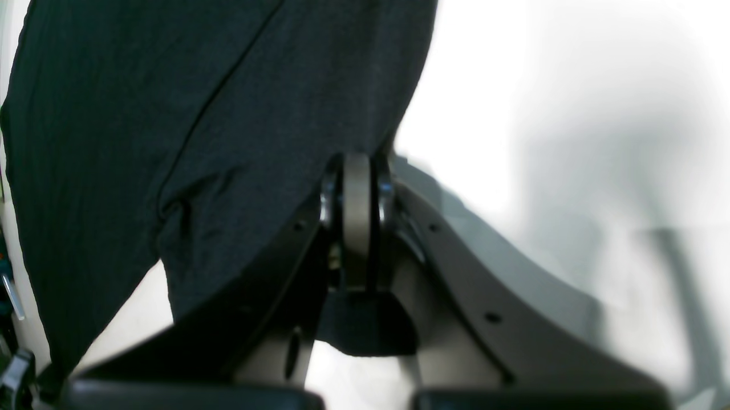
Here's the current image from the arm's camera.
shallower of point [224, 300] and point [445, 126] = Point [224, 300]
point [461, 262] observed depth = 7 cm
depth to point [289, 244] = 8 cm
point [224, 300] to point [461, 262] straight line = 5 cm
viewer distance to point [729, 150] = 9 cm
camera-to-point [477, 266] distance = 7 cm
